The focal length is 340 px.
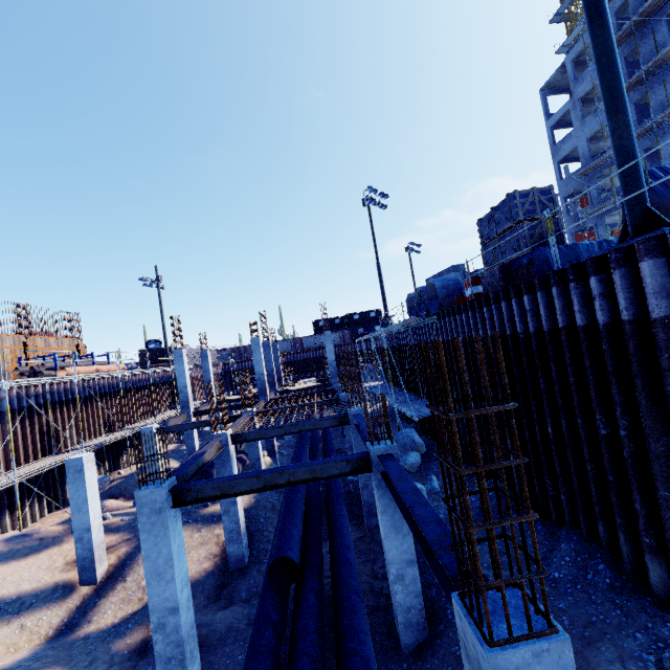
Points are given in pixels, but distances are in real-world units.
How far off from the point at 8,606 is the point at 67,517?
241 inches

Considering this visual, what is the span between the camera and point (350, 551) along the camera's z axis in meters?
8.60

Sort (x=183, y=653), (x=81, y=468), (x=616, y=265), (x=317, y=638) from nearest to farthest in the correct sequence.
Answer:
(x=616, y=265) → (x=317, y=638) → (x=183, y=653) → (x=81, y=468)

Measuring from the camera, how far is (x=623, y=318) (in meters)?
5.73

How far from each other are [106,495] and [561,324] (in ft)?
75.1

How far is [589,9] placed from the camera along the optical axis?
20.4ft

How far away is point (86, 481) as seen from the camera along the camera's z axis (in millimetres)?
11656

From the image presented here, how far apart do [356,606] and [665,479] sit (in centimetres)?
595

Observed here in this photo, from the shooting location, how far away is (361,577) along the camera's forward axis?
31.2 feet

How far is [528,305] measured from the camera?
8172mm

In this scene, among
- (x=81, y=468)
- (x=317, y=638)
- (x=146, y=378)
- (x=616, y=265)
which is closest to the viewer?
(x=616, y=265)

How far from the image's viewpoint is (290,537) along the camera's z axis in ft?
27.4

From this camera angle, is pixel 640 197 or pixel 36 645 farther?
pixel 36 645

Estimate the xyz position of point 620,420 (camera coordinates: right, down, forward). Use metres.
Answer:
(5.20, 1.55, 6.10)

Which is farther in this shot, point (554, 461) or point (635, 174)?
point (554, 461)

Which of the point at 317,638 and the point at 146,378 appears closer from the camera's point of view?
the point at 317,638

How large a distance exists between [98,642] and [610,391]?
14284 mm

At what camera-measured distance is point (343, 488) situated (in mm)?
16109

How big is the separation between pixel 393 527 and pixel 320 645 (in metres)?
2.40

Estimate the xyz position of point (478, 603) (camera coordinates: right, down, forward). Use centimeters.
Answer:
(108, 201, 251)

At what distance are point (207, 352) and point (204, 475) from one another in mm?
11707

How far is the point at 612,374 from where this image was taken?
20.0 feet

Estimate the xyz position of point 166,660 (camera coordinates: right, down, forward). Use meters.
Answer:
(-3.41, 6.60, 6.80)
